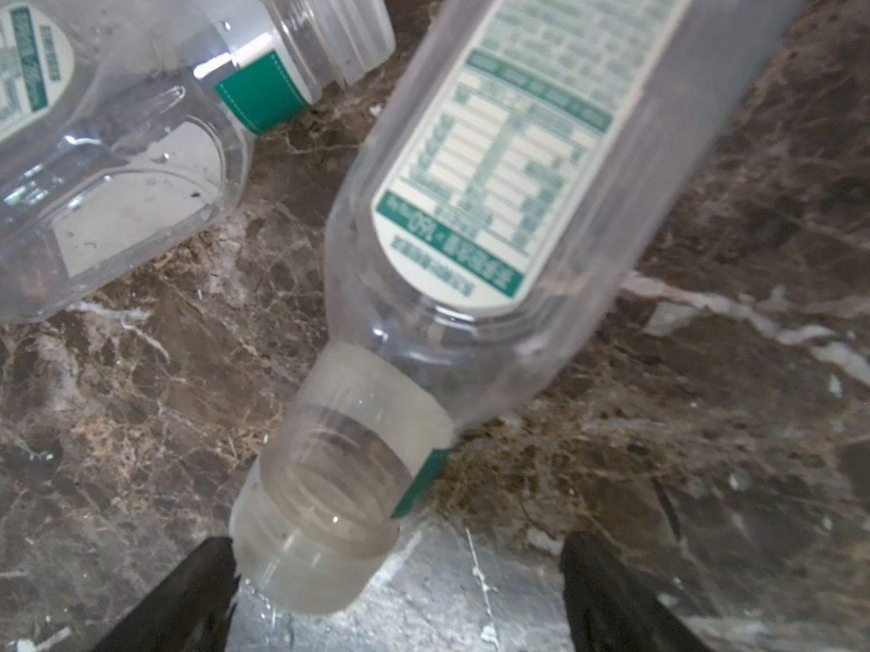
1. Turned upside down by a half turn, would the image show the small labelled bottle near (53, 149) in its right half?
Yes.
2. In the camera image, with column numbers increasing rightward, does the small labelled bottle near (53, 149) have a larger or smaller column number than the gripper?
Smaller.
